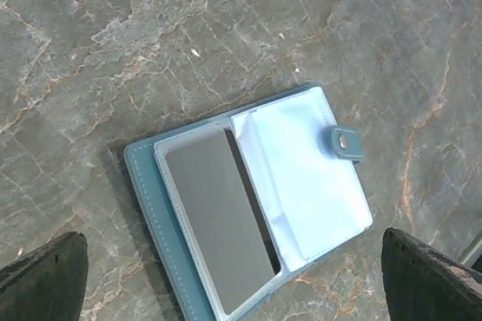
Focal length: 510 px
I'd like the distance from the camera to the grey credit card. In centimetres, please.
26 centimeters
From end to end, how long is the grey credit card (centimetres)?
9 centimeters
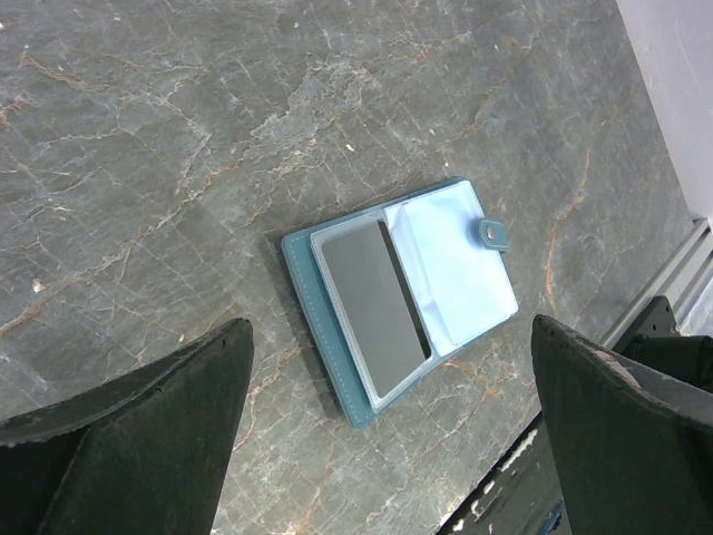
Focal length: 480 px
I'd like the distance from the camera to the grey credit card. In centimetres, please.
26 centimeters
